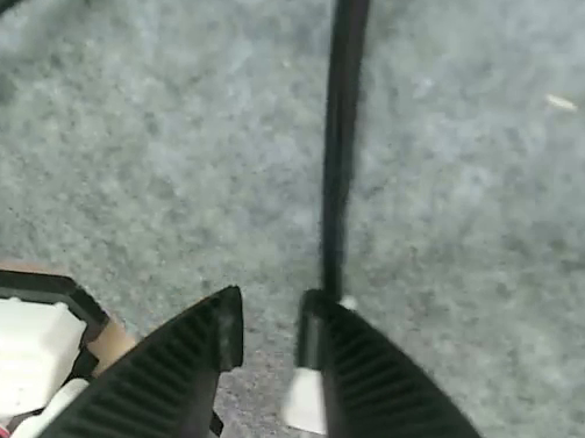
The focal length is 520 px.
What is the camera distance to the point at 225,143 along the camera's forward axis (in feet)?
0.352

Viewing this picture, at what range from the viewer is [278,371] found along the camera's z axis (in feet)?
0.470

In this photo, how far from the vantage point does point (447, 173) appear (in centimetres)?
10.1

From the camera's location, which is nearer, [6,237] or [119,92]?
[119,92]

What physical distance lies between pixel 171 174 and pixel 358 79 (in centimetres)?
4.6

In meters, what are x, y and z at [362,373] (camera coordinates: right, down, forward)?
(0.013, 0.029, 0.098)

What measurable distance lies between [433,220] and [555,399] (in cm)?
6.0

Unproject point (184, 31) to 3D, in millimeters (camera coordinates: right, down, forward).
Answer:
(-20, -34, 96)

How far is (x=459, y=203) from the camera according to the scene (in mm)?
104

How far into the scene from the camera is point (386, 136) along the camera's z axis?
0.099 metres

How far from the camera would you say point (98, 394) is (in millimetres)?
89

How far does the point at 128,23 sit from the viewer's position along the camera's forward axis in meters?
0.097

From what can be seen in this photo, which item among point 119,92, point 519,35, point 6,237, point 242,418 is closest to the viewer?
point 519,35

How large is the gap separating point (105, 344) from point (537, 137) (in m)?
0.130

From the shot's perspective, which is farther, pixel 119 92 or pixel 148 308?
pixel 148 308

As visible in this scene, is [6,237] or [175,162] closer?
[175,162]

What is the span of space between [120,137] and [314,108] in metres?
0.043

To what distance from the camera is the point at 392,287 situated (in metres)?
0.119

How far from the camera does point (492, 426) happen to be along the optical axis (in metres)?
0.139

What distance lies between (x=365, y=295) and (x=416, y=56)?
0.056 m

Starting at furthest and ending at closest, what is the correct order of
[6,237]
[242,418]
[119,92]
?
[242,418] > [6,237] > [119,92]

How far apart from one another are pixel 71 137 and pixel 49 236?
3.2 centimetres

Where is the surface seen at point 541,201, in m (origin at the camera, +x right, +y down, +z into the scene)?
(0.047, -0.003, 0.100)
